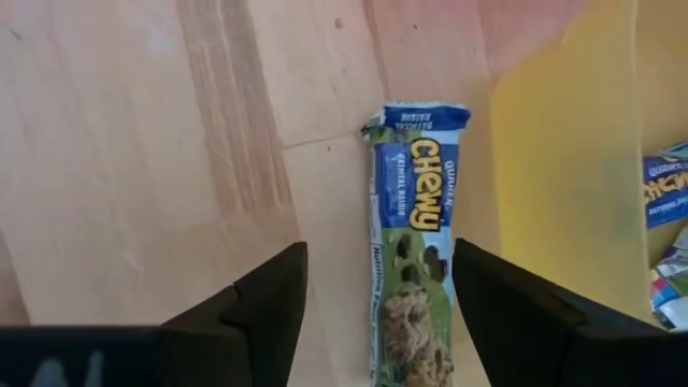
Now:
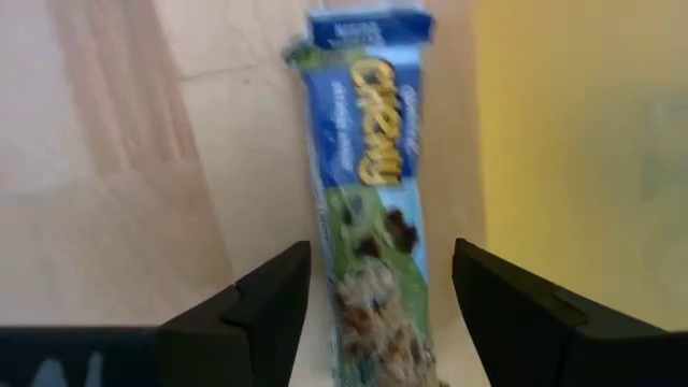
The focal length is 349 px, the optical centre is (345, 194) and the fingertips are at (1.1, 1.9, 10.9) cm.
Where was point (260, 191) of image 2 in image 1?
[334, 232]
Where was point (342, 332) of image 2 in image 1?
[385, 339]
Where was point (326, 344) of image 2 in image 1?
[365, 350]
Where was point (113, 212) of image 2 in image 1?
[230, 243]
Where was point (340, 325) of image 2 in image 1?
[382, 333]
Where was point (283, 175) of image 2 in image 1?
[351, 223]
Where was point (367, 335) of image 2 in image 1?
[404, 344]
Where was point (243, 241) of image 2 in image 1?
[322, 272]
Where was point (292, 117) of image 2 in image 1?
[362, 177]
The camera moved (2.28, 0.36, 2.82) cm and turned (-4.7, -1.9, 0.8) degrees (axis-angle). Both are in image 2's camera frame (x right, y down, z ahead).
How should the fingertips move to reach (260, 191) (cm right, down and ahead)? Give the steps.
Same point in image 1: (334, 232)
Lens distortion: small
Without the rotation = (334, 232) rotated by (4.7, 1.9, -0.8) degrees = (346, 203)
Disparity in x = 346 - 260 = 86 px
Pixels from centre = 346 - 345 = 1 px
Depth = (focal length * move right - pixels from centre * move ahead) / disparity = (349 * 2.28 - 1 * 2.82) / 86 = (795.72 - 2.82) / 86 = 792.9 / 86 = 9.2 cm
Right of the camera = (x - centre x) * depth / focal length = (260 - 345) * 9.2 / 349 = -2.2 cm
Down from the camera = (y - centre y) * depth / focal length = (191 - 194) * 9.2 / 349 = -0.1 cm
From the fingertips = (right, down, depth) - fingertips = (-2.2, -0.1, 9.2) - (1.1, 1.9, 10.9) = (-3.3, -2.0, -1.7) cm
Would closing now pinch that exact spot? no
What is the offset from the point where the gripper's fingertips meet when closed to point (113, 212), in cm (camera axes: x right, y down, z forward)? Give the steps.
Same point in image 1: (230, 243)
Lens distortion: small
Without the rotation = (230, 243) rotated by (4.7, 1.9, -0.8) degrees = (244, 215)
Disparity in x = 244 - 113 = 131 px
Pixels from centre = 244 - 345 = -101 px
Depth = (focal length * move right - pixels from centre * move ahead) / disparity = (349 * 2.28 - (-101) * 2.82) / 131 = (795.72 - (-284.82)) / 131 = 1080.54 / 131 = 8.2 cm
Right of the camera = (x - centre x) * depth / focal length = (113 - 345) * 8.2 / 349 = -5.5 cm
Down from the camera = (y - centre y) * depth / focal length = (212 - 194) * 8.2 / 349 = 0.4 cm
From the fingertips = (right, down, depth) - fingertips = (-5.5, 0.4, 8.2) - (1.1, 1.9, 10.9) = (-6.6, -1.5, -2.7) cm
Would closing now pinch that exact spot? no
